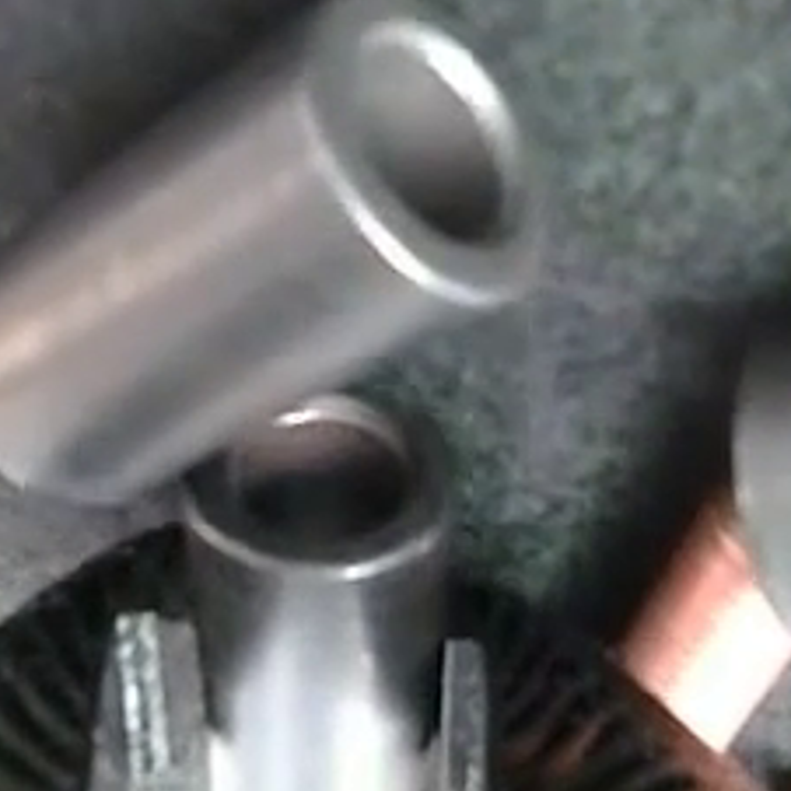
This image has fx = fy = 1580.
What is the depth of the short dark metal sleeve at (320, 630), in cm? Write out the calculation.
True span ≈ 1.8 cm
Edges: (197, 630), (446, 630)
Span in the image = 446 - 197 = 249 px
Depth = focal length × true span / span in the image = 1580 × 1.8 / 249 = 11.4 cm
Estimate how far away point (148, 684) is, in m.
0.120
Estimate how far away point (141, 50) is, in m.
0.105
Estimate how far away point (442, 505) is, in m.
0.111
